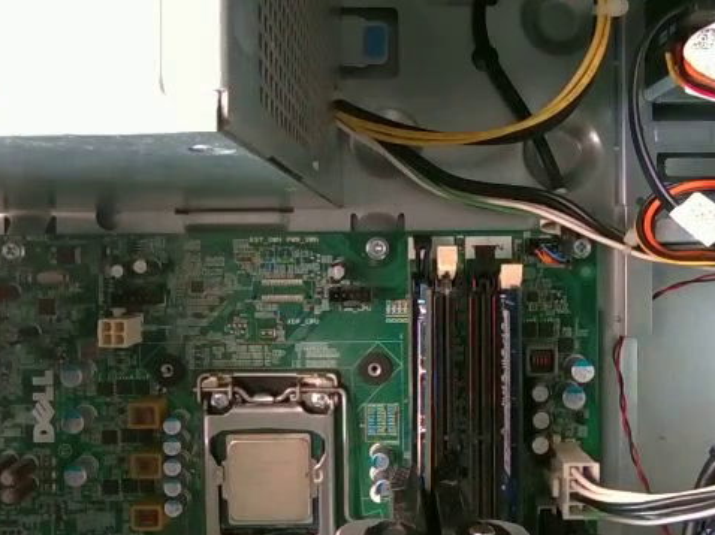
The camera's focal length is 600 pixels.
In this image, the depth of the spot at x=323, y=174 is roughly 169 millimeters.
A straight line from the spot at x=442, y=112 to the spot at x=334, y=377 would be 105 millimeters long.
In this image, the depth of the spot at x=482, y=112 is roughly 217 millimeters.
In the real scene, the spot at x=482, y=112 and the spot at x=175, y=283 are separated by 128 millimeters, point to point.
